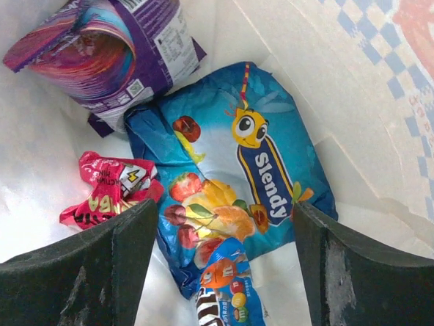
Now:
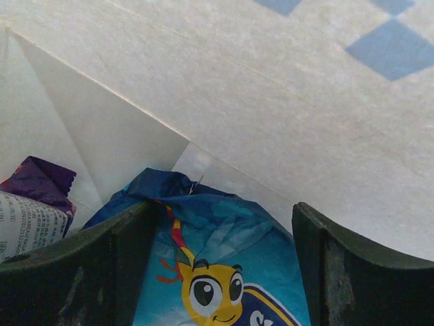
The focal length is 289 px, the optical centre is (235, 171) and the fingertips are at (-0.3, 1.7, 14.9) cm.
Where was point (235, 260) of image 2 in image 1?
[268, 116]
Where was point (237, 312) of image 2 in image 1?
[256, 145]
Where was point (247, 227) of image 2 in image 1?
[281, 102]
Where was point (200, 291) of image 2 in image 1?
[243, 123]
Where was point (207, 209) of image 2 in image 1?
[267, 81]
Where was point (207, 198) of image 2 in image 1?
[269, 78]
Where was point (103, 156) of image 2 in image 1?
[222, 46]
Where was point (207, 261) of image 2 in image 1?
[253, 110]
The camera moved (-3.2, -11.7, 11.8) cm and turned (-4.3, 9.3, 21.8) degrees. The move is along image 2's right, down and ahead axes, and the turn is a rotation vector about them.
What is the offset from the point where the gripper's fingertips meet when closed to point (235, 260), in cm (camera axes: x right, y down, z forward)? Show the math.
Match in image 1: (268, 116)
Lens distortion: small
With the camera's turn undone = (268, 116) rotated by (4.3, -9.3, -21.8) degrees = (195, 94)
Disparity in y = 94 - 260 = -166 px
Pixels from centre = 94 - 171 = -77 px
Depth = (focal length * move down - pixels from centre * move ahead) / disparity = (289 * (-11.7) - (-77) * 11.8) / (-166) = (-3381.3 - (-908.6)) / (-166) = -2472.7 / (-166) = 14.9 cm
Right of the camera = (x - centre x) * depth / focal length = (235 - 235) * 14.9 / 289 = 0.0 cm
Down from the camera = (y - centre y) * depth / focal length = (260 - 171) * 14.9 / 289 = 4.6 cm
Offset = (right, down, depth) - fingertips = (0.0, 4.6, 14.9) - (-0.3, 1.7, 14.9) = (0.3, 2.9, 0.0) cm
Would the fingertips close on that exact spot? no
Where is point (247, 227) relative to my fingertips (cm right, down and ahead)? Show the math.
Match in image 1: (281, 102)
Lens distortion: small
With the camera's turn undone = (281, 102) rotated by (4.3, -9.3, -21.8) degrees = (202, 76)
Disparity in y = 76 - 227 = -151 px
Pixels from centre = 76 - 171 = -95 px
Depth = (focal length * move down - pixels from centre * move ahead) / disparity = (289 * (-11.7) - (-95) * 11.8) / (-151) = (-3381.3 - (-1121)) / (-151) = -2260.3 / (-151) = 15.0 cm
Right of the camera = (x - centre x) * depth / focal length = (247 - 235) * 15.0 / 289 = 0.6 cm
Down from the camera = (y - centre y) * depth / focal length = (227 - 171) * 15.0 / 289 = 2.9 cm
Offset = (right, down, depth) - fingertips = (0.6, 2.9, 15.0) - (-0.3, 1.7, 14.9) = (0.9, 1.2, 0.1) cm
Would the fingertips close on that exact spot? yes
